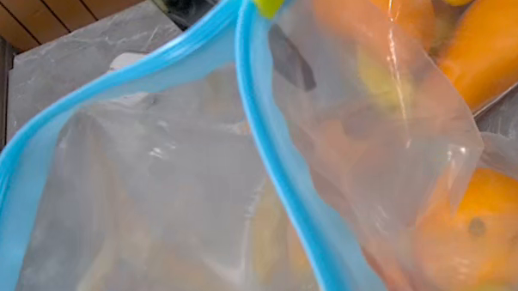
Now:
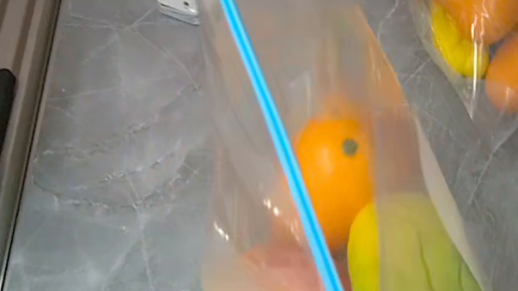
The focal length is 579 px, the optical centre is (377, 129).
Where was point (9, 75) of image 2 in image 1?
out of view
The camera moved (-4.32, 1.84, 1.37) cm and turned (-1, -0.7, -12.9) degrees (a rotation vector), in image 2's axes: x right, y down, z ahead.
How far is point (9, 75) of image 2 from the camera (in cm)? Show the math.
In image 1: out of view, so can't triangulate
Estimated depth ≈ 52.7 cm
